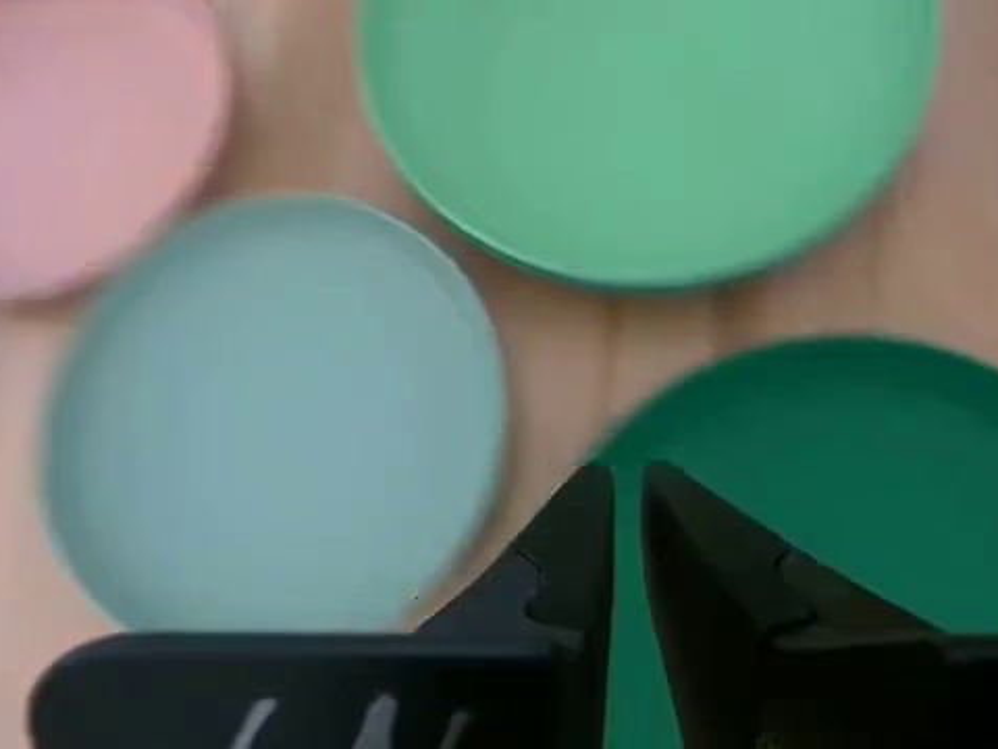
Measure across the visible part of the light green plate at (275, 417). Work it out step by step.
Actual size ≈ 19.8 cm
Edges: (50, 412), (502, 412)
Apparent size = 502 - 50 = 452 px
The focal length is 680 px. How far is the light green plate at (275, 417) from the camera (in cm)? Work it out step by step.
Distance from the camera = focal length * actual size / apparent size = 680 * 19.8 / 452 = 29.8 cm
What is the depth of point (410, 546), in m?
0.29
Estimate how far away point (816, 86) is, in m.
0.31
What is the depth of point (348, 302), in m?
0.32
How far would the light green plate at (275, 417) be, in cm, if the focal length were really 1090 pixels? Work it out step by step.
Distance from the camera = focal length * actual size / apparent size = 1090 * 19.8 / 452 = 47.7 cm
